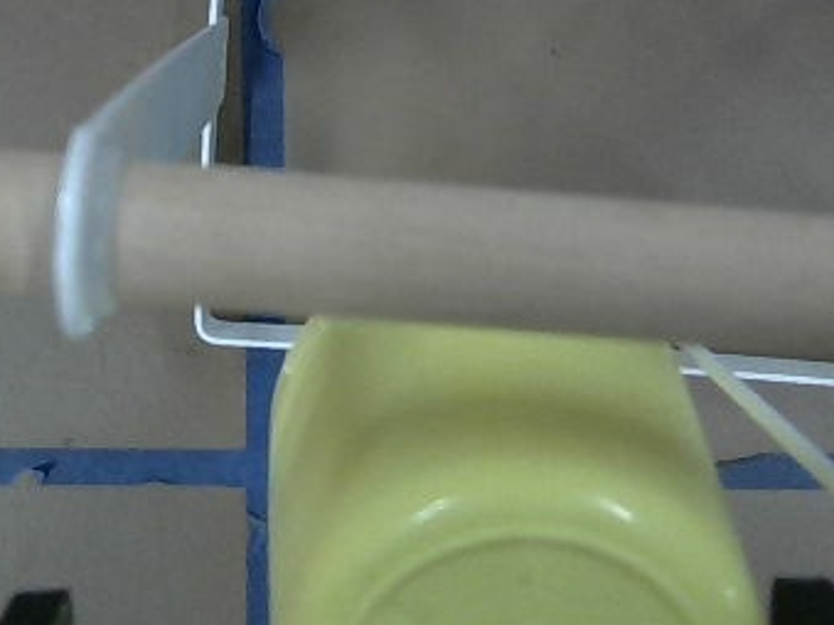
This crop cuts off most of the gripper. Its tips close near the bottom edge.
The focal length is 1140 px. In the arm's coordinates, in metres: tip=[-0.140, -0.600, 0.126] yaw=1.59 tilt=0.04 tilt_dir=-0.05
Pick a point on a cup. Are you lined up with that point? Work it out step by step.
Cup: at (522, 589)
Going straight down, the gripper lands at: (416, 617)
Offset right in the image ≈ 0.010 m
Offset up in the image ≈ 0.021 m
Image right, in the arm's axes = (cos(yaw), sin(yaw)) = (cos(1.59), sin(1.59)) = (-0.019, 1.000)
Image up, in the arm's axes = (-sin(yaw), cos(yaw)) = (-1.000, -0.019)
Move = offset right · image right + offset up · image up = 0.010 · (-0.019, 1.000) + 0.021 · (-1.000, -0.019) = (-0.021, 0.010) m
Goal = tip + move = (-0.140, -0.600) + (-0.021, 0.010) = (-0.161, -0.590) m
Distance to move = √((-0.021)² + 0.010²) = 0.023 m
Lined up (within 0.02 m)? 0.023 ≥ 0.02, so no
